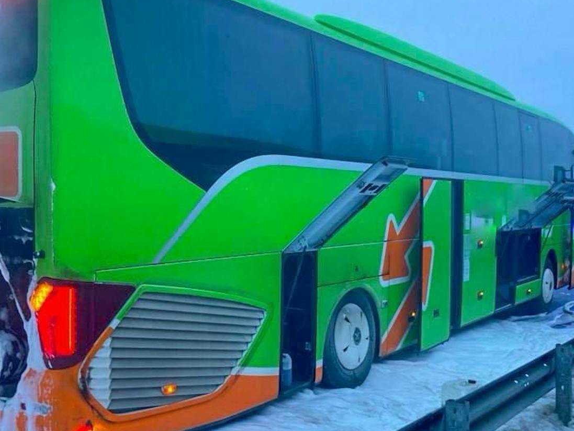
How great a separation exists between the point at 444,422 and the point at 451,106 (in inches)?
233

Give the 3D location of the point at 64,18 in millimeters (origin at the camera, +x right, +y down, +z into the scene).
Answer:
(-1362, -1201, 4293)

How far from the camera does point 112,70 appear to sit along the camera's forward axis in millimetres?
4504

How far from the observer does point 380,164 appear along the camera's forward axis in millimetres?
6298

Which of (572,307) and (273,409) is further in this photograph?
(572,307)

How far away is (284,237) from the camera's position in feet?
19.9

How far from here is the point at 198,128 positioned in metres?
5.11

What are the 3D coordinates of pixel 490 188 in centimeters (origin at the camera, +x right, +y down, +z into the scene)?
(297, -40, 1010)

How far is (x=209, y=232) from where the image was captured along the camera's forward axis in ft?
17.0

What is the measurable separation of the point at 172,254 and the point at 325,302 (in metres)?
2.16

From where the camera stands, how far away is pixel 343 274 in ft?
22.6

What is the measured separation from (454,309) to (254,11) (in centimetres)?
518

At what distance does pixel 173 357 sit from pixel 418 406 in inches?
103

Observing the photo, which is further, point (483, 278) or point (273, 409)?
point (483, 278)

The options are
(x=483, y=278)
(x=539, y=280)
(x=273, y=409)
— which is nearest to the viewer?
(x=273, y=409)

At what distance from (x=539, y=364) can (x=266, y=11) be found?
3.69m

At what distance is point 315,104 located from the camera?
6.48 meters

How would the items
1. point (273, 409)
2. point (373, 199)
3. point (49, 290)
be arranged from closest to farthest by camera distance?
point (49, 290) → point (273, 409) → point (373, 199)

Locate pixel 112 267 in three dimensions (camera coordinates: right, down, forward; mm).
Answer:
(-1106, 333, 4407)

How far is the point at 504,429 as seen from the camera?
5.52 m

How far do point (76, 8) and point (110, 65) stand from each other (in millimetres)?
392

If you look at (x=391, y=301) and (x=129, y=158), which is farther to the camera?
(x=391, y=301)

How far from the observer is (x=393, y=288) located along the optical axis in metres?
7.79
